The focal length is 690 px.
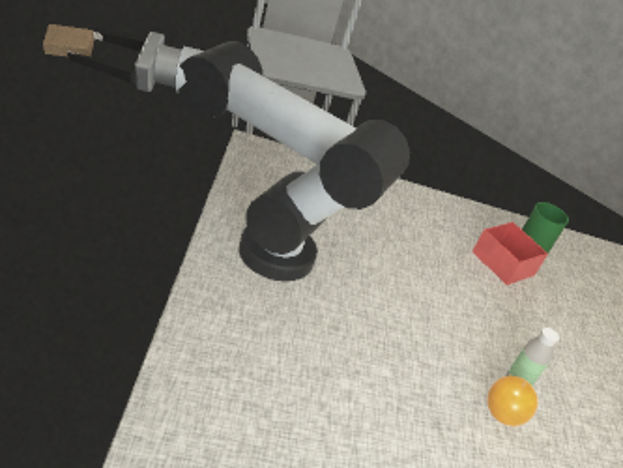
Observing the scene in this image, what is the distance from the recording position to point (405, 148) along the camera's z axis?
43.29 inches

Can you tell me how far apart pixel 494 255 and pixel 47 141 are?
1.911 meters

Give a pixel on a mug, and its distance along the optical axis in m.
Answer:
(545, 229), 1.446 m

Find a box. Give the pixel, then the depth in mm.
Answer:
(68,40), 1251 mm

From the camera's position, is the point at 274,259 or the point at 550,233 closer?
the point at 274,259

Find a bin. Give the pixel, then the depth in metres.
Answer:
(502, 259), 1.391 metres

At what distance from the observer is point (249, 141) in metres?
1.560

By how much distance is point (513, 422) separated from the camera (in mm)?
1053

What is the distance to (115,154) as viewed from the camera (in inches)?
107.76

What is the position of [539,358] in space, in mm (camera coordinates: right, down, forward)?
(381, 207, 1109)

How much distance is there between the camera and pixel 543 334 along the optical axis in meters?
1.101

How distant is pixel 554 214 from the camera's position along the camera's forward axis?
1.500m

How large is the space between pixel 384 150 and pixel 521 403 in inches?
17.69

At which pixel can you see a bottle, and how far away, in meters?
(534,356), 1.112 meters

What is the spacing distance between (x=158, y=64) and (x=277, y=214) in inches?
13.58

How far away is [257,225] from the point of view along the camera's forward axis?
1.183 m

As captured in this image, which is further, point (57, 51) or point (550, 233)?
point (550, 233)

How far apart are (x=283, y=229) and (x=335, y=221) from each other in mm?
268

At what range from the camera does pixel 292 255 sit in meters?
1.228

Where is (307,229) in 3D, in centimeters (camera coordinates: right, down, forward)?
(-0.5, -0.7, 116.9)
